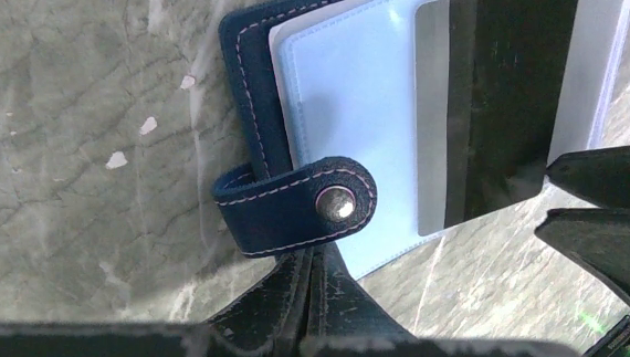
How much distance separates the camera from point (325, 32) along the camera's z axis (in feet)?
0.38

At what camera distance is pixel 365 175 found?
11.4cm

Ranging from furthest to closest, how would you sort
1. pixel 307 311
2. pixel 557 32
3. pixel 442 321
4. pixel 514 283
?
pixel 514 283 > pixel 442 321 > pixel 557 32 > pixel 307 311

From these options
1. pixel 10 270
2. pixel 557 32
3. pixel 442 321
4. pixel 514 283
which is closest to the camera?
pixel 10 270

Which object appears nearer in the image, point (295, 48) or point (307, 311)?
point (307, 311)

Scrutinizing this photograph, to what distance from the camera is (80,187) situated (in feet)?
0.36

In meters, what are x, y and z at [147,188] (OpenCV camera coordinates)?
(-0.041, 0.002, 0.119)

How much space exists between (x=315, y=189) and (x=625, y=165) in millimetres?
120

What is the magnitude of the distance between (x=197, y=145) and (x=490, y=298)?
194 millimetres

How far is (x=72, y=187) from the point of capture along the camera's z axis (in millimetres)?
109

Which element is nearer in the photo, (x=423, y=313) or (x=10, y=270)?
(x=10, y=270)

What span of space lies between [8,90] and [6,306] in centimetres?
5.3

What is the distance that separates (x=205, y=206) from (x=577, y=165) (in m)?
0.13

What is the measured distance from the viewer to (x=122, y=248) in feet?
0.40

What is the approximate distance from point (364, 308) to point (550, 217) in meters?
0.10

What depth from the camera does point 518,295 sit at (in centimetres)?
27.0

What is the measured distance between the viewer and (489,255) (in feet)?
0.75

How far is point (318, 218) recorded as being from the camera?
0.12 meters

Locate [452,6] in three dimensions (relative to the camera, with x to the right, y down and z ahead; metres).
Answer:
(0.037, -0.046, 0.126)

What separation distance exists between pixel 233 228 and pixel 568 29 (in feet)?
0.40

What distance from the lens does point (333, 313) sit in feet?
0.28

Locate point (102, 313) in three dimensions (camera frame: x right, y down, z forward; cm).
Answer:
(-5.7, 3.6, 12.9)
